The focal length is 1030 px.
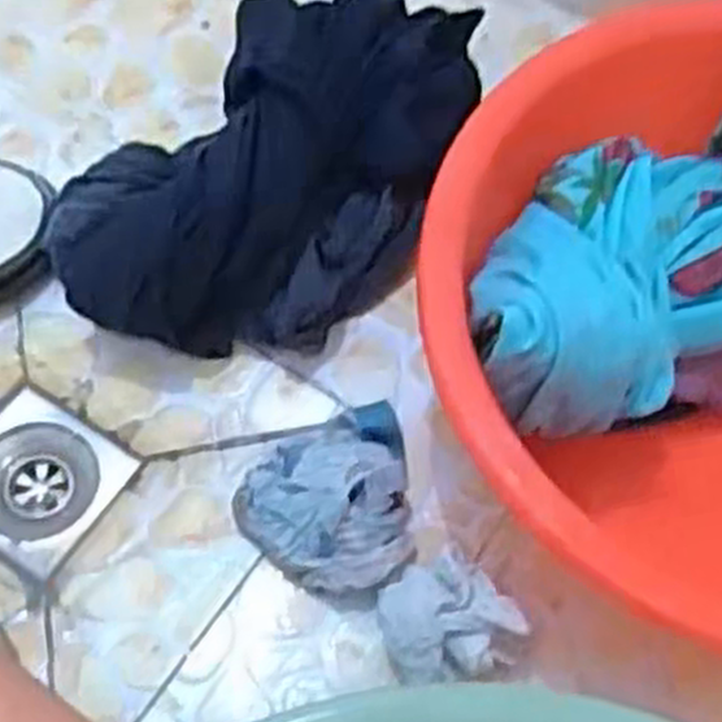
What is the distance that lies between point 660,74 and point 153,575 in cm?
41.1

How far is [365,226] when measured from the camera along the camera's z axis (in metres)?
0.67

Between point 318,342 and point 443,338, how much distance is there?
15.0 centimetres

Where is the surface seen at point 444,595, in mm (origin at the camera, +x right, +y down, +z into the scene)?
(46, 128, 545)

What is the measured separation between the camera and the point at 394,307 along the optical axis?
0.69 metres

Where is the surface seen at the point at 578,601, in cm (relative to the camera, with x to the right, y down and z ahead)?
(12.7, 14.1, 58.5)

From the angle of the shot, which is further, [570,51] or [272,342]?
[272,342]

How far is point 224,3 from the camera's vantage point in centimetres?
78.9

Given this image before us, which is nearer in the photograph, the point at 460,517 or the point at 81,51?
the point at 460,517

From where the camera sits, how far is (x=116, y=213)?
63.6 centimetres

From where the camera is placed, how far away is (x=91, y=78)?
2.485 feet

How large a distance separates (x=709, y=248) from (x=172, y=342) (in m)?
0.33

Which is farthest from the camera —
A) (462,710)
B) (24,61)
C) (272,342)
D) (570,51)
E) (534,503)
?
(24,61)

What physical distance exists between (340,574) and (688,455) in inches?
9.28

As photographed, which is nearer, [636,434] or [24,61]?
[636,434]

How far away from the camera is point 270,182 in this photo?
65.1 centimetres

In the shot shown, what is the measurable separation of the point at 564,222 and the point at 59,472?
340 mm

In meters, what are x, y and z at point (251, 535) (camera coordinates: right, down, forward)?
(-0.064, 0.102, 0.587)

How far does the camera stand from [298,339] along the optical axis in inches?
26.07

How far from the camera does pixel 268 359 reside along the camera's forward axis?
662 millimetres

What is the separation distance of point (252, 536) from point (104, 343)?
166mm

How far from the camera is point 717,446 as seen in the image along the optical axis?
2.092ft

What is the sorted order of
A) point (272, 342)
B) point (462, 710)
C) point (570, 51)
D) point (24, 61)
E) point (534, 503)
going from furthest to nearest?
point (24, 61)
point (272, 342)
point (570, 51)
point (534, 503)
point (462, 710)
